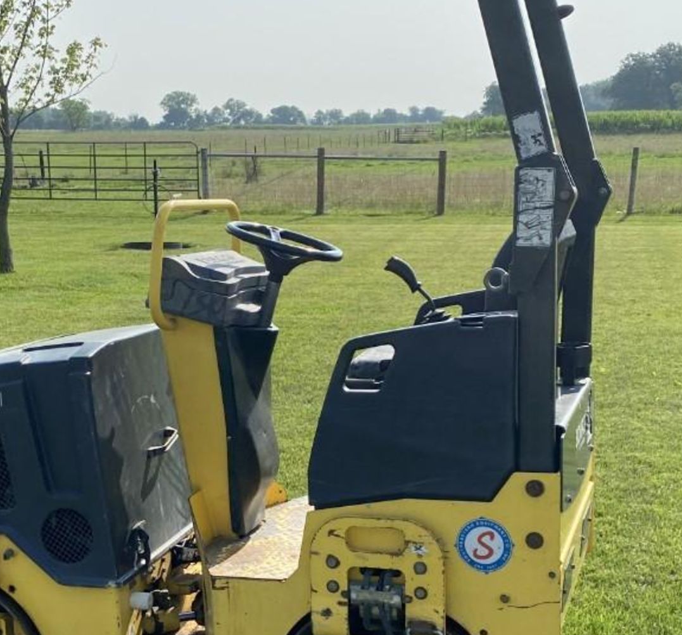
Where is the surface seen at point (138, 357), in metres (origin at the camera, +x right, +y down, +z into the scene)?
(-0.63, 0.12, 3.44)

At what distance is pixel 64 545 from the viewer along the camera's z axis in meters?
3.14

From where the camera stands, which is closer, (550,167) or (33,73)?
(550,167)

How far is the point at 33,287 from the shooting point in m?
12.6

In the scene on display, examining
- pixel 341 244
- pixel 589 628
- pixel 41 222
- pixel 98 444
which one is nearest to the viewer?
pixel 98 444

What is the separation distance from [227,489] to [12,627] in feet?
2.55

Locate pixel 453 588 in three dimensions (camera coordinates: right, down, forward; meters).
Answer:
(0.29, 0.68, 2.79)

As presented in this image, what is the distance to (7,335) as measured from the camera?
31.5 feet

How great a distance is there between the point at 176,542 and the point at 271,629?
676 mm

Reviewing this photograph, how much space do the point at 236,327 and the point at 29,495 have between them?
0.77 meters

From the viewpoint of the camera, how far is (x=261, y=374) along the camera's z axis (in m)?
3.34

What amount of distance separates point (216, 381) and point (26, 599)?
85cm

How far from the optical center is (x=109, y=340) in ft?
10.8

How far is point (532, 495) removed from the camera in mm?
2712

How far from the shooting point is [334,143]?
70117 mm

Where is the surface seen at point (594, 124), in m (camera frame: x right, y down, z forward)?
(13.05, -9.87, 59.38)

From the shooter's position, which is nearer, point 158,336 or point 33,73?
point 158,336

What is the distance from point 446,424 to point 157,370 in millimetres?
1191

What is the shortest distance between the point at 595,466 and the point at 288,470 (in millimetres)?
1686

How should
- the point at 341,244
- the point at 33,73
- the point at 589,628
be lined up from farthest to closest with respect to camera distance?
1. the point at 341,244
2. the point at 33,73
3. the point at 589,628

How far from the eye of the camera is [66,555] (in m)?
3.14

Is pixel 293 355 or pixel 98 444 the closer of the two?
pixel 98 444

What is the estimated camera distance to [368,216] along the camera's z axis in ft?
74.4
